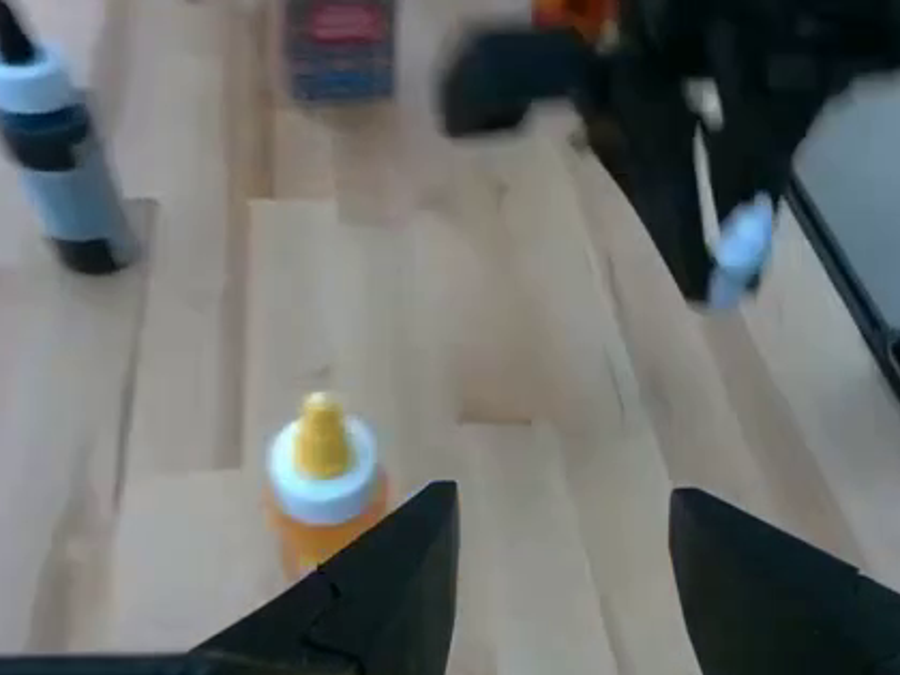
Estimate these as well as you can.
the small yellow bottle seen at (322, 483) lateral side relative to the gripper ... left
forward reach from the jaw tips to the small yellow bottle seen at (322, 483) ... 0.06 meters
